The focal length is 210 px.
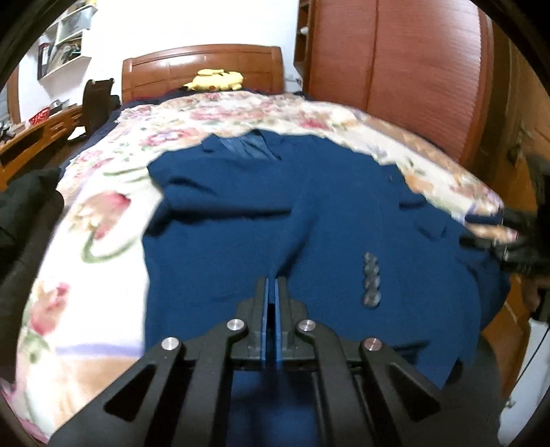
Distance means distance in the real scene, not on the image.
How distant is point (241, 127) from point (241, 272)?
0.601m

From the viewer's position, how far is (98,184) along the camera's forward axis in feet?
1.134

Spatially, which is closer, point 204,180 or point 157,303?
point 157,303

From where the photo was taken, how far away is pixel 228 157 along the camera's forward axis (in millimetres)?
336

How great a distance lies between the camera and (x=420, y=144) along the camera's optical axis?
0.601m

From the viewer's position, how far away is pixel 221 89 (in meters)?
1.332

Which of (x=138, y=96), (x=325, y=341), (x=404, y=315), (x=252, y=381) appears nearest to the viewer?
(x=325, y=341)

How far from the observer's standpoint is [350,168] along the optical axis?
37.8 cm

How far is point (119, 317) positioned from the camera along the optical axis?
0.146 metres

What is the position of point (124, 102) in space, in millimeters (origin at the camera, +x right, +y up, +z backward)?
(-1244, 1053, -1194)

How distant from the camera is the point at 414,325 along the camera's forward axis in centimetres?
13.5

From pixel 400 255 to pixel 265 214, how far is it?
17.1 cm

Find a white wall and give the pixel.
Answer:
(179, 24)

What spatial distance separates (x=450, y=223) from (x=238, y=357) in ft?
1.237

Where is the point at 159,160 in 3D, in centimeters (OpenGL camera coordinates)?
(-23.2, 13.9, -37.1)

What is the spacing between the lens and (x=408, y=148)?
0.593 m

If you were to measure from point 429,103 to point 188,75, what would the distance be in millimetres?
1728

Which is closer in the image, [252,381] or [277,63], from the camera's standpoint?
[252,381]
